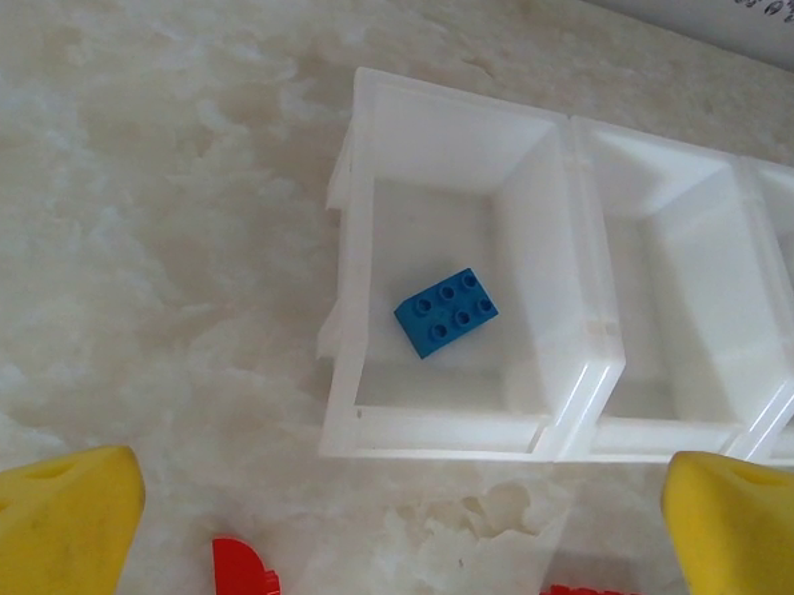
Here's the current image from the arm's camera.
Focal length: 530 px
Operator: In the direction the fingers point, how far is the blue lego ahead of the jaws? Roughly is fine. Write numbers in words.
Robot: eighteen centimetres
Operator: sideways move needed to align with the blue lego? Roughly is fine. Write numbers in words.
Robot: two centimetres right
